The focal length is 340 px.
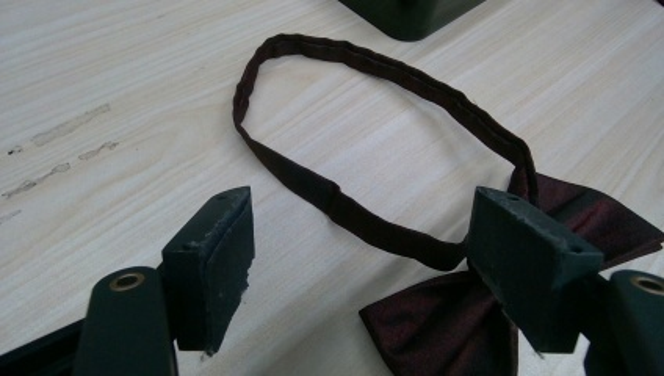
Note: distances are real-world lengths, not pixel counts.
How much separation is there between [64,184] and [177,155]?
0.169 feet

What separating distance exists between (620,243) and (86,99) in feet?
0.86

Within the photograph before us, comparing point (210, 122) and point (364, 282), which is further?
point (210, 122)

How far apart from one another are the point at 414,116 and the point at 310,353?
13.1 cm

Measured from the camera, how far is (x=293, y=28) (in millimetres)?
221

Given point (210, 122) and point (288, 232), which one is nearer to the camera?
point (288, 232)

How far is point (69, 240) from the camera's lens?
0.477 feet

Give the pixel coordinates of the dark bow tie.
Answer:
(447,321)

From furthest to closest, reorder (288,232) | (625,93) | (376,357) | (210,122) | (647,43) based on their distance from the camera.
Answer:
1. (647,43)
2. (625,93)
3. (210,122)
4. (288,232)
5. (376,357)

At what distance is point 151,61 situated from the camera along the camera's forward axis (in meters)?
0.20

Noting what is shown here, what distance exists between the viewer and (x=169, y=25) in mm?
216

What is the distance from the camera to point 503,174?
0.17 meters

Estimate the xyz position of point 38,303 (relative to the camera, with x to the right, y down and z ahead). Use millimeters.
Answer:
(-116, 45, 133)

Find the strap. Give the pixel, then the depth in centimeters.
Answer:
(376, 71), 20.1 centimeters

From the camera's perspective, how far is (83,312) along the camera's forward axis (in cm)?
13.2

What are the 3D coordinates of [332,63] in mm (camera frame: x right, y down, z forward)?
(0, -76, 207)

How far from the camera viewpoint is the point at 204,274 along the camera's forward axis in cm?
6.9

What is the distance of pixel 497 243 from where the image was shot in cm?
8.8

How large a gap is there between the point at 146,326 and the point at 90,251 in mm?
115
